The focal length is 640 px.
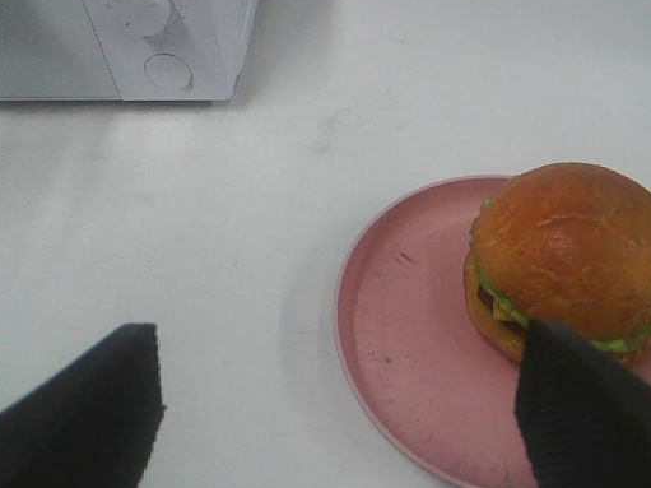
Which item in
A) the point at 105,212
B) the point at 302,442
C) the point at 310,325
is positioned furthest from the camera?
the point at 105,212

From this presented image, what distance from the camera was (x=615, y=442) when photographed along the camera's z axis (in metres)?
0.087

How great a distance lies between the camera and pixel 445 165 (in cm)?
48.2

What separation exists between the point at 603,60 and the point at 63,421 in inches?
22.52

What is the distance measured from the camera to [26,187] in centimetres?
49.4

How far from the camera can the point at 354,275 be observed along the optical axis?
1.319 feet

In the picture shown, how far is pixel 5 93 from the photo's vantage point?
528 millimetres

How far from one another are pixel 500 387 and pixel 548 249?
0.098 meters

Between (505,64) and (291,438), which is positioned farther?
(505,64)

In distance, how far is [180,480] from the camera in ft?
1.161

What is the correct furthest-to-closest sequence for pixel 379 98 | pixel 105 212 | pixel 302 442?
1. pixel 379 98
2. pixel 105 212
3. pixel 302 442

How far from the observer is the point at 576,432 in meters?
0.098

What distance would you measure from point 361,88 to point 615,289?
0.308 meters

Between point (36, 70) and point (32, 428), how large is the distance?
49.3 centimetres

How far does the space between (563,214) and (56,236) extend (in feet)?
1.132

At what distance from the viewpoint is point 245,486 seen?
350mm

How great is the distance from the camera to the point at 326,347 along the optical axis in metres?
0.395

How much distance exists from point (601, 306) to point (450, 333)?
0.340 feet

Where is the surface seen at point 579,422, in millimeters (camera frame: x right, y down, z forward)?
(38, 27, 98)

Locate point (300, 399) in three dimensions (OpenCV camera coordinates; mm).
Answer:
(-15, 90, 376)

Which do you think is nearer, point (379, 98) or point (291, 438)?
point (291, 438)

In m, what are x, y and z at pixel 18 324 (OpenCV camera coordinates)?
(-0.197, 0.051, 0.420)

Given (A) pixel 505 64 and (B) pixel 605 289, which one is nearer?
(B) pixel 605 289
